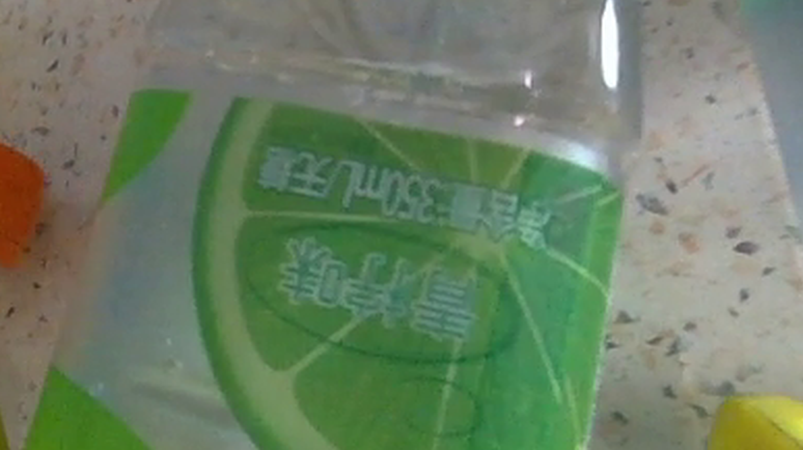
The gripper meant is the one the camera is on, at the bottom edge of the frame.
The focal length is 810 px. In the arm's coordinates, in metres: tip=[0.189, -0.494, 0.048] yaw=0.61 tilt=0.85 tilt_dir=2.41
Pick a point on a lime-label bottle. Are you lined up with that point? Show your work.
Lime-label bottle: pixel (384, 326)
Where the gripper would land if lowered straight down: (353, 434)
Error right in the picture ≈ 0.009 m
Error up in the picture ≈ 0.010 m
Picture right, in the arm's axes = (cos(yaw), sin(yaw)) = (cos(0.61), sin(0.61)) = (0.820, 0.573)
Picture up, in the arm's axes = (-sin(yaw), cos(yaw)) = (-0.573, 0.820)
Move = error right × picture right + error up × picture up = 0.009 × (0.820, 0.573) + 0.010 × (-0.573, 0.820) = (0.002, 0.013) m
Target = tip + move = (0.189, -0.494) + (0.002, 0.013) = (0.191, -0.481) m
Length of the move = √(0.002² + 0.013²) = 0.013 m
Lined up (within 0.02 m)? 0.013 < 0.02, so yes
